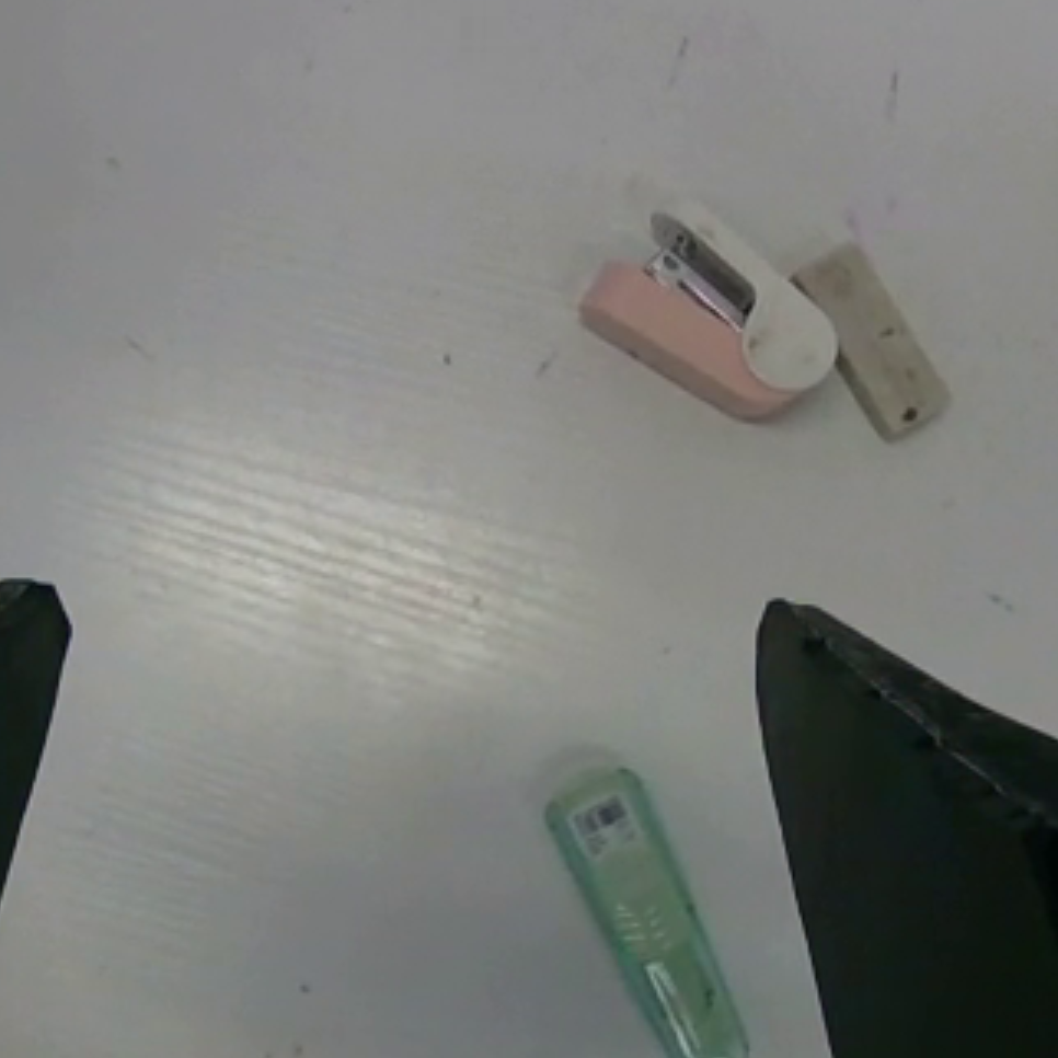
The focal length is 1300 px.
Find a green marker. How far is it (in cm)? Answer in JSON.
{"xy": [602, 819], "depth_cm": 33.7}
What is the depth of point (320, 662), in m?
0.356
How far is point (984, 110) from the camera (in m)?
0.382
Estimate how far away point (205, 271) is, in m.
0.375
